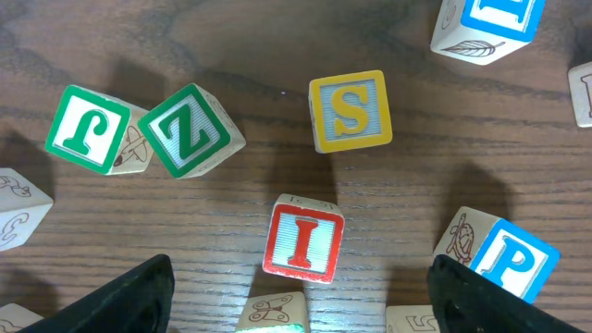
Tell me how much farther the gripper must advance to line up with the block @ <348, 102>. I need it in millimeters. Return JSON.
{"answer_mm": 50}
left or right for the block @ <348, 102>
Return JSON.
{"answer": "right"}
